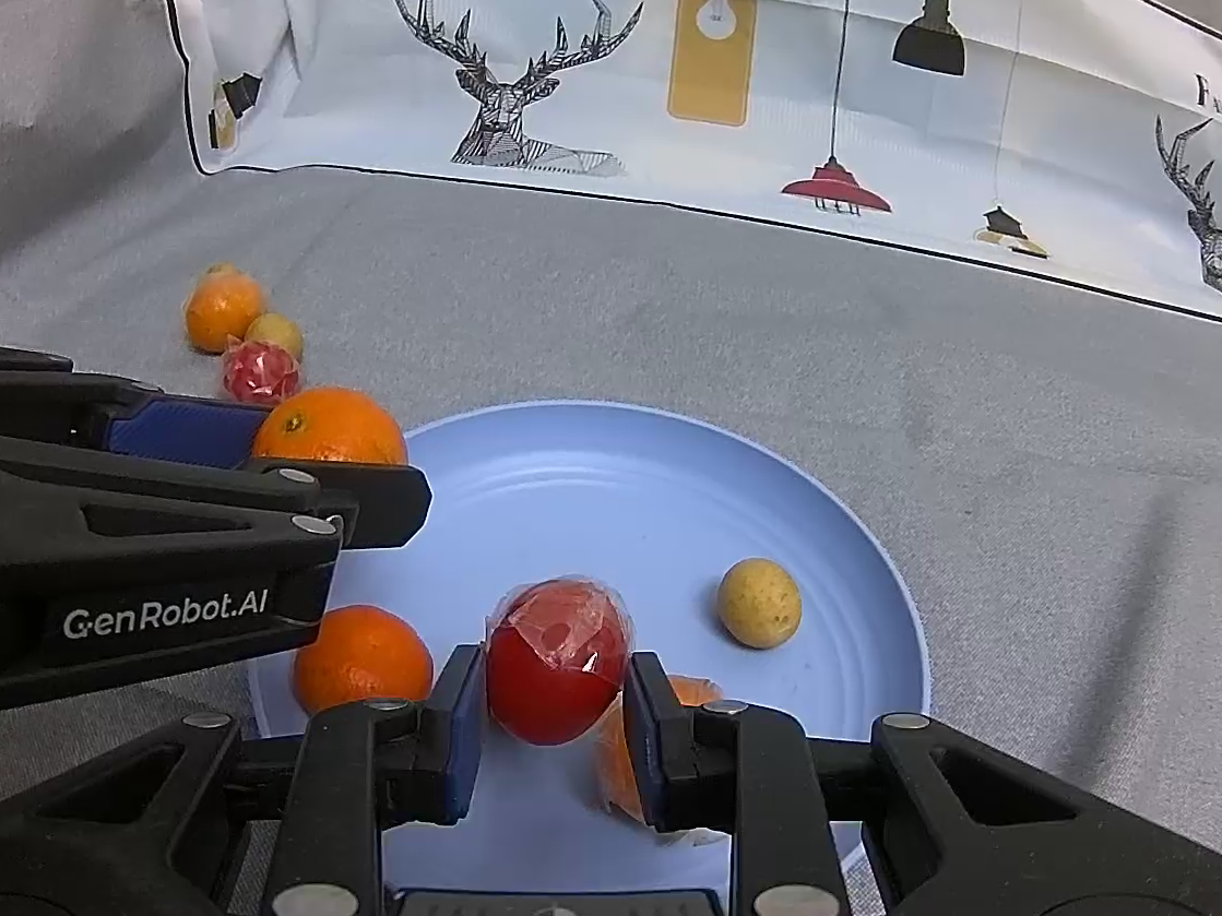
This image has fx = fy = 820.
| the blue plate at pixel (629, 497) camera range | 30 cm. |
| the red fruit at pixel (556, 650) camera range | 14 cm. |
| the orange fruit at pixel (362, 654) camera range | 21 cm. |
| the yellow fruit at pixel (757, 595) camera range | 25 cm. |
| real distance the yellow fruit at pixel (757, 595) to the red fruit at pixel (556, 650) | 12 cm. |
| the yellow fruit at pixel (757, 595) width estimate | 3 cm. |
